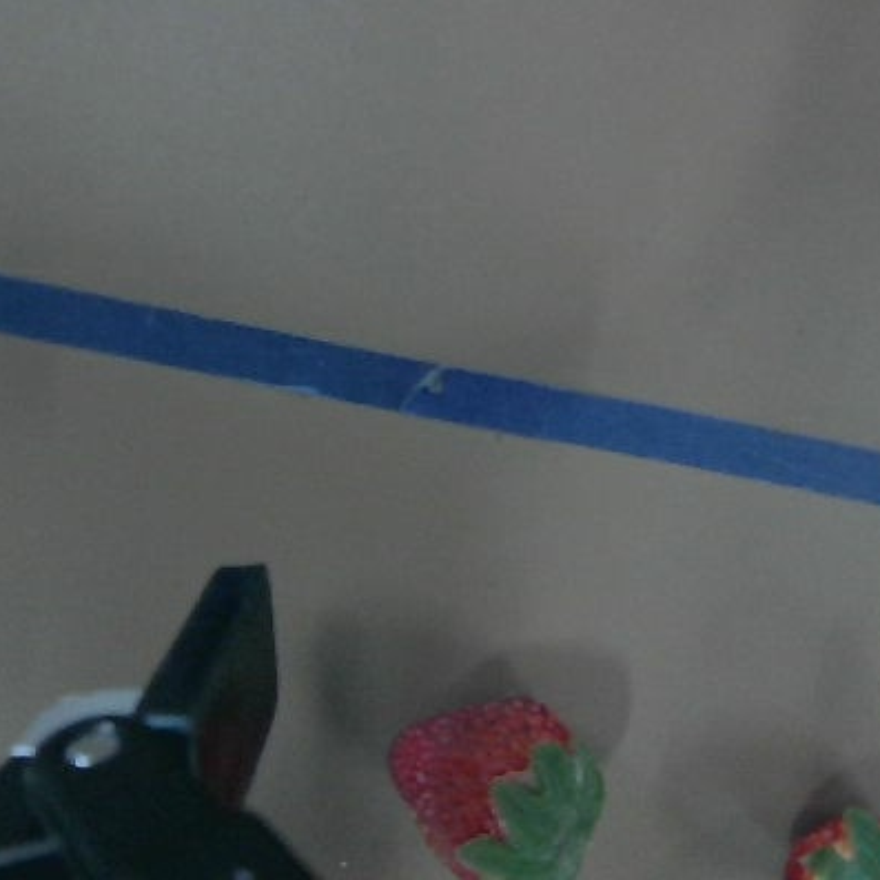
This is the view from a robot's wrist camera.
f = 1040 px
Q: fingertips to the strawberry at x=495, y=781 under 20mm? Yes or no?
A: no
